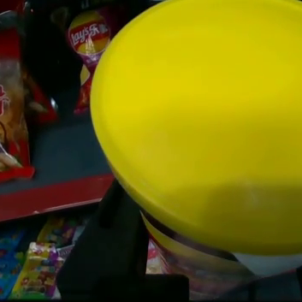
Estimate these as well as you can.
nearer to lens (point (2, 251) / point (9, 143)) - Point (9, 143)
farthest of point (9, 270) and point (44, 201) - Point (9, 270)
deeper of point (88, 44) and point (76, 192) - Point (88, 44)
